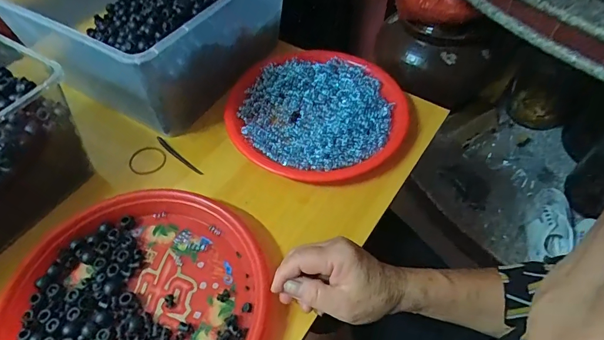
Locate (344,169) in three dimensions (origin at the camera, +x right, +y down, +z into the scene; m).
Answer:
(0.049, -0.001, 0.467)

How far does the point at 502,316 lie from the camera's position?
37.1cm

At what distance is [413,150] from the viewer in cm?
49.5

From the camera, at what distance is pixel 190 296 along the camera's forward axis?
1.279ft

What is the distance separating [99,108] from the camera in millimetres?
571

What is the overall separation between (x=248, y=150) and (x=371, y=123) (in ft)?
0.51

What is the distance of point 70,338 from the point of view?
0.36 m

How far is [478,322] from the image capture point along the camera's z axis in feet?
1.24

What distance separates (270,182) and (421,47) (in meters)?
0.74

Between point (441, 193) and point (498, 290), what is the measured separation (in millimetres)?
681

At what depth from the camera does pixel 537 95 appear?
47.82 inches

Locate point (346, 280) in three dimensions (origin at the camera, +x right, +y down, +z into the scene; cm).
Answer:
(3.8, 9.3, 34.0)

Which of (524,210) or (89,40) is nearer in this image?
(89,40)

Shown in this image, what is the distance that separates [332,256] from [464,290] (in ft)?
0.43

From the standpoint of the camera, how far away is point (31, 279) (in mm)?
384

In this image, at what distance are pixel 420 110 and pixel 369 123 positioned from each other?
0.297 feet

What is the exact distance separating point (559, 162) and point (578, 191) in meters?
0.14

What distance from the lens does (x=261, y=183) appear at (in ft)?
1.52

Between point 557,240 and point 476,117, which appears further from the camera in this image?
point 476,117

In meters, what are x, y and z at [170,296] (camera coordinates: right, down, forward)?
(-0.125, 0.120, 0.384)

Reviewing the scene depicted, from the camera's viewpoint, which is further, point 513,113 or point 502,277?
point 513,113

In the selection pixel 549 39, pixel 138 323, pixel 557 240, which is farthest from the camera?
pixel 557 240

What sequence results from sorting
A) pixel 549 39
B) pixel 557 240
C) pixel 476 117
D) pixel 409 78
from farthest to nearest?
pixel 476 117, pixel 409 78, pixel 557 240, pixel 549 39
